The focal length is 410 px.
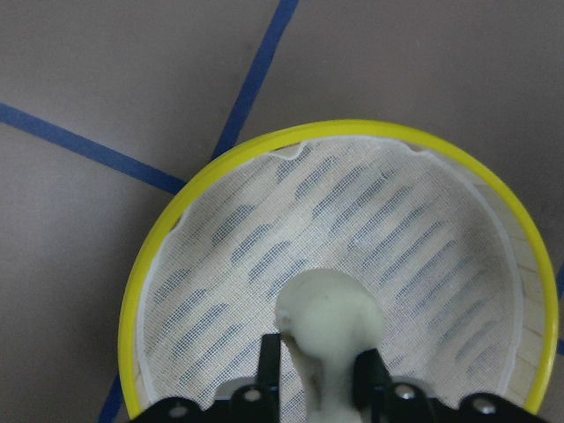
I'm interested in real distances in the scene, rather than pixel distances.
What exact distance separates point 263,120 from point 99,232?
0.117 metres

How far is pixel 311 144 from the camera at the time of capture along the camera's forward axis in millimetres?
216

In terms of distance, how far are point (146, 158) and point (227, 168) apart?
0.078 meters

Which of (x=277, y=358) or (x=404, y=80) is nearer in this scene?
(x=277, y=358)

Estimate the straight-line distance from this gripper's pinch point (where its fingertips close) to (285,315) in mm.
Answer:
21

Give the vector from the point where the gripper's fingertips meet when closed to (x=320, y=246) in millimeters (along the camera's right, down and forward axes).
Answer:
(8, -38, 72)

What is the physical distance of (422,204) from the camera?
0.764 feet

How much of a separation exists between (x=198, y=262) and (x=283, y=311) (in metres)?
0.075

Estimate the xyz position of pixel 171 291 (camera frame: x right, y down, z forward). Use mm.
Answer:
(-61, 43, 218)

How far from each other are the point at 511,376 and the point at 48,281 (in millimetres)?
275

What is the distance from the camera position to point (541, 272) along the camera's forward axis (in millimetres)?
213

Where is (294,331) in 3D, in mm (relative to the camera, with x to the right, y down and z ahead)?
(3, 46, 155)

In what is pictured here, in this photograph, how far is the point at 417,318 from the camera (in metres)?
0.243

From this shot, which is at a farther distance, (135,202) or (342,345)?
(135,202)

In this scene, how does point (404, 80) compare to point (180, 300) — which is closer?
point (180, 300)

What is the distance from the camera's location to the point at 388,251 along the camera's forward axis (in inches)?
9.31

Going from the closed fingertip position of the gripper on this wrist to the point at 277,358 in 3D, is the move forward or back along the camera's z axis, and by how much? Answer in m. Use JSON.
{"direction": "back", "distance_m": 0.022}

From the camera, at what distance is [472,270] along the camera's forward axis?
0.786 ft

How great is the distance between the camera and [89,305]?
244 millimetres

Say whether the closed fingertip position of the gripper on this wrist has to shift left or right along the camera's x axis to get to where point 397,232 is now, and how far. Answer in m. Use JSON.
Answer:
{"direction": "right", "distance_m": 0.053}

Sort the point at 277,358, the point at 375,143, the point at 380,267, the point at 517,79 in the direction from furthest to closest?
1. the point at 517,79
2. the point at 380,267
3. the point at 375,143
4. the point at 277,358

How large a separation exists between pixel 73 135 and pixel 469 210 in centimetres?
22.9

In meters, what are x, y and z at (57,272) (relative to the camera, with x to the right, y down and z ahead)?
(-0.135, 0.037, 0.240)

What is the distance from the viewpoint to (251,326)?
23.3 centimetres

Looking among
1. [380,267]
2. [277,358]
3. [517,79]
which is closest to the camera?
[277,358]

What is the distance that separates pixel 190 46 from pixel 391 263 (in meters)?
0.171

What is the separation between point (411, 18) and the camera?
0.813 ft
